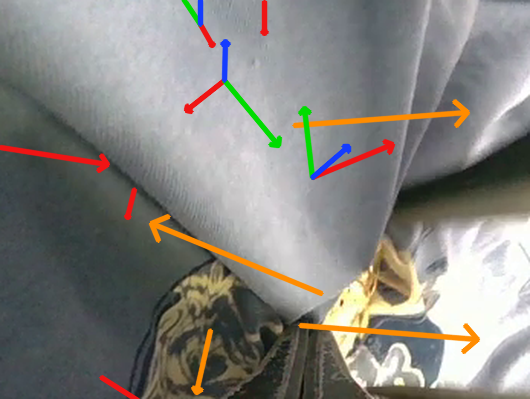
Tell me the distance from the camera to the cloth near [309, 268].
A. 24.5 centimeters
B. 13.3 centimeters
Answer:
B
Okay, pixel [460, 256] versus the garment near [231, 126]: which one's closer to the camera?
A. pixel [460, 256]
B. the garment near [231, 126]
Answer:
B
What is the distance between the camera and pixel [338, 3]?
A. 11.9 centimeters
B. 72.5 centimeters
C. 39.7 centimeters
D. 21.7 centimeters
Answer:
A
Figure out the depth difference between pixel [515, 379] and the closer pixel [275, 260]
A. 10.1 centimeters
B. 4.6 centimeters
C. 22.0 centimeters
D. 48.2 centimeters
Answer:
C
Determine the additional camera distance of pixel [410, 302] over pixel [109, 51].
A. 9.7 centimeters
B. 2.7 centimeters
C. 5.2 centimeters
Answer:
A
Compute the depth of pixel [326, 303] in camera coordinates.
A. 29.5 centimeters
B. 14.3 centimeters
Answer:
B
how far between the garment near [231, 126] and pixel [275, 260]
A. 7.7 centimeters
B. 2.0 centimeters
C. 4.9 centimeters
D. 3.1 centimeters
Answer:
D
